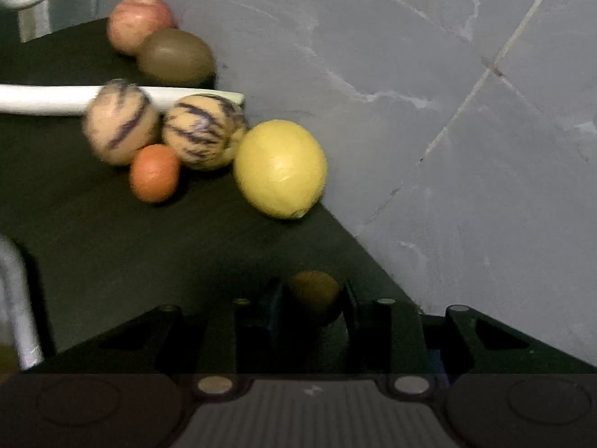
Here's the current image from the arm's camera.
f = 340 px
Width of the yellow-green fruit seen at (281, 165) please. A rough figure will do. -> It measures about 0.05 metres.
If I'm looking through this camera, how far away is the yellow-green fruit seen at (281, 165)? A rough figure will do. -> Roughly 0.18 metres from the viewpoint.
